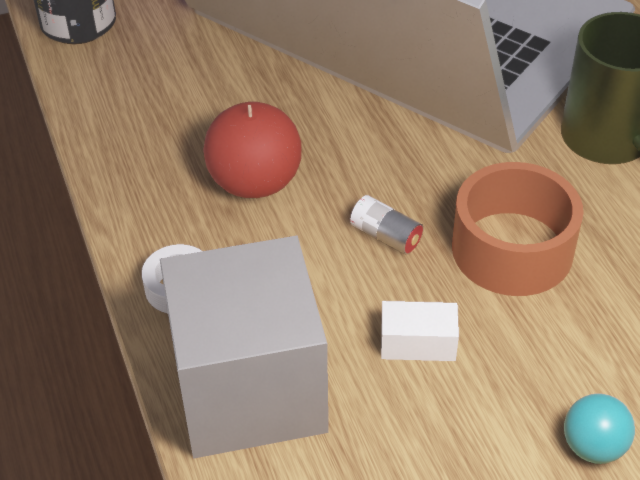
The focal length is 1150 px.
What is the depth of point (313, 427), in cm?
75.2
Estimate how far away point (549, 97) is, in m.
0.967
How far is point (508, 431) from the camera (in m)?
0.760
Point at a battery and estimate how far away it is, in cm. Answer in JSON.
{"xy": [386, 224], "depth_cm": 85.6}
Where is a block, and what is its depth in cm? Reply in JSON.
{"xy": [419, 331], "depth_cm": 78.2}
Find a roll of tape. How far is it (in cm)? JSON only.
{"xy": [520, 198], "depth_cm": 88.1}
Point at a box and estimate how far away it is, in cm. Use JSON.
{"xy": [247, 345], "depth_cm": 68.7}
